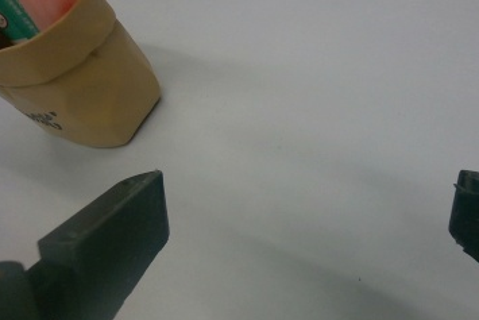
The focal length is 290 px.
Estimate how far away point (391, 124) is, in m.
0.17
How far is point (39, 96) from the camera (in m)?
0.14
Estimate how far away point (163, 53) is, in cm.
22.7
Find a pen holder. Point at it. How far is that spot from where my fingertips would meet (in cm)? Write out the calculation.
Where the fingertips would meet: at (303, 178), depth: about 11.2 cm
Pen holder: at (74, 77), depth: about 13.9 cm
Forward = object depth - fingertip depth = 13.9 - 11.2 = 2.7 cm
Right of the fingertips: about -10.7 cm
Down from the fingertips: about -4.6 cm
Distance = sqrt(forward^2 + right^2 + down^2) = sqrt(2.7^2 + (-10.7)^2 + (-4.6)^2) = 12.0 cm
